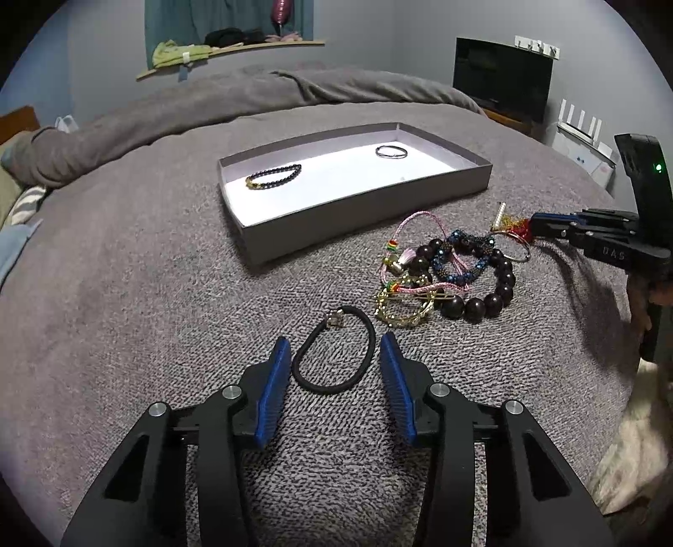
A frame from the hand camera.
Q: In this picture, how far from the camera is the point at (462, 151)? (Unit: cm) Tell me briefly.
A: From where the picture was taken, the point at (462, 151) is about 29 centimetres away.
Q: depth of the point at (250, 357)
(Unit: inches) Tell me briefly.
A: From the lens, the point at (250, 357) is about 5 inches away.
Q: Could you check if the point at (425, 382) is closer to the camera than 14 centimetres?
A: yes
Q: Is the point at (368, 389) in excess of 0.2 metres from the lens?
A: no
